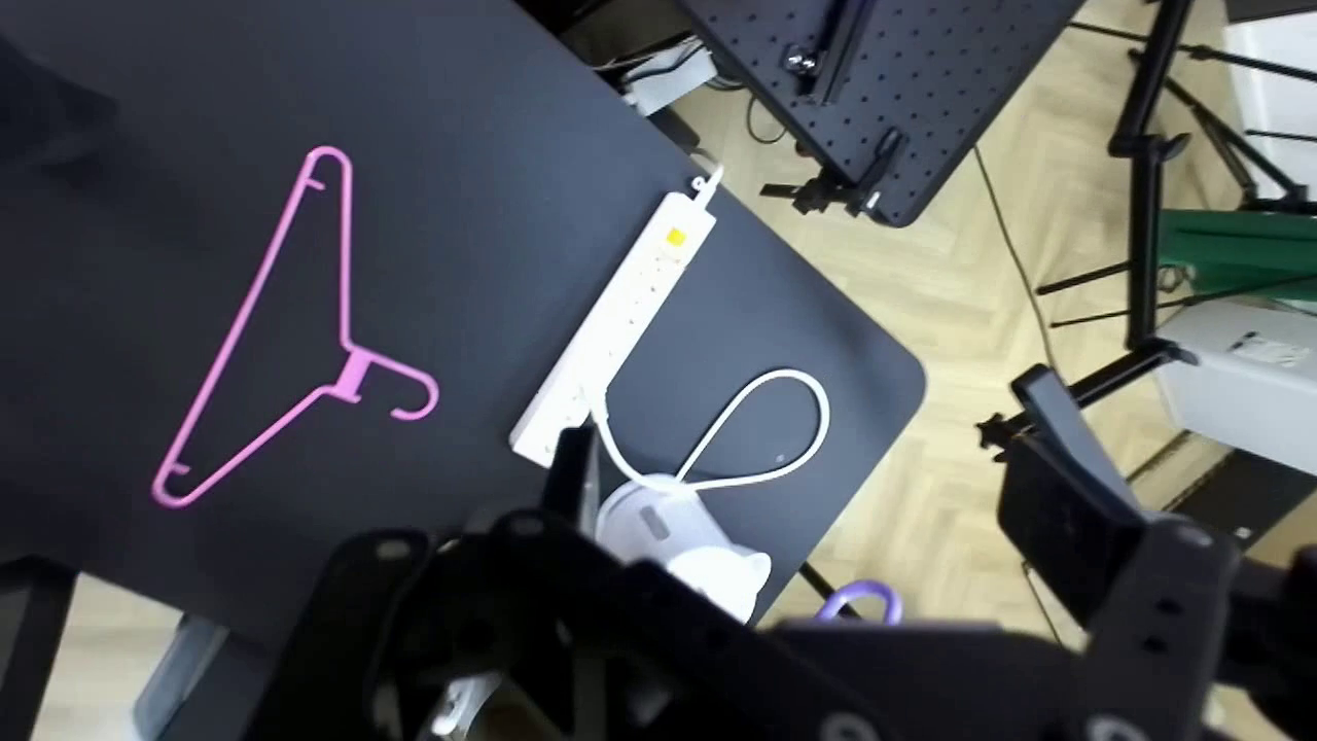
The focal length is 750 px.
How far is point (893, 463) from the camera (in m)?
1.973
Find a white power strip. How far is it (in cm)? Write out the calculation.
Position in the image: (651, 269)
Edges: (528, 458), (715, 170)
Span in pixels = sqrt((715 - 528)^2 + (458 - 170)^2) = 343 px
True span: about 36.8 cm
Distance from the camera = focal length * true span / span in pixels = 750 * 36.8 / 343 = 80.5 cm
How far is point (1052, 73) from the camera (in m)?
1.815
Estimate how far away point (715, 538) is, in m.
0.774
